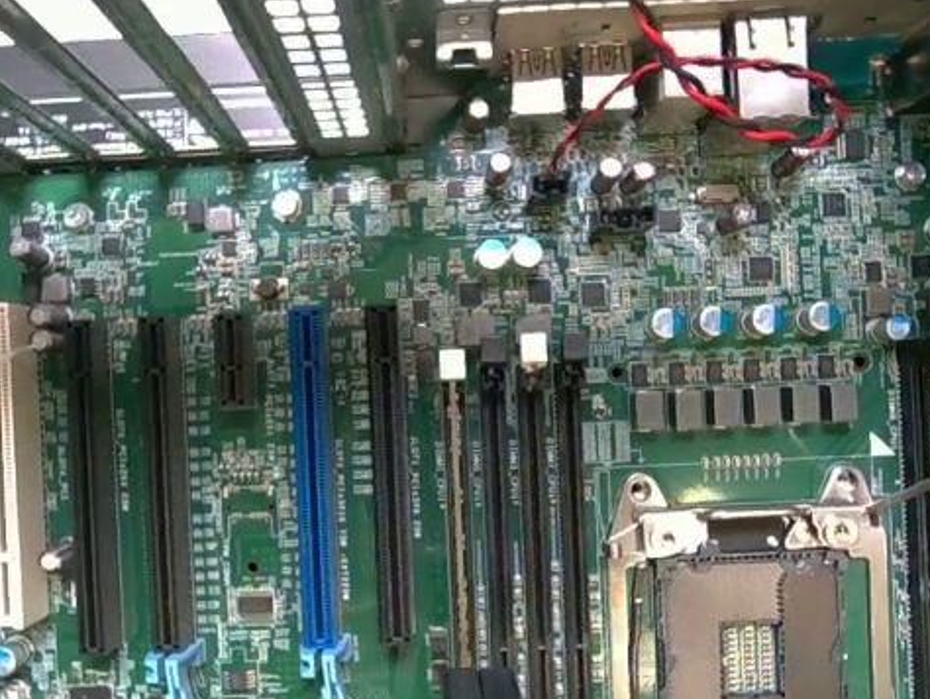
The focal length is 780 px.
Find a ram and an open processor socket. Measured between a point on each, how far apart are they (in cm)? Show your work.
Ram: pixel (456, 513), depth ≈ 20.6 cm
Open processor socket: pixel (756, 648), depth ≈ 21.2 cm
Difference in the image plane ≈ 9.2 cm
Depth difference = 21.2 − 20.6 = 0.6 cm
Distance = √(difference in the image plane² + depth difference²) = √(9.2² + 0.6²) = 9.2 cm
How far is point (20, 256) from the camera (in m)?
0.207
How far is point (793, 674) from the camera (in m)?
0.211
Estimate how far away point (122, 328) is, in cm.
21.7
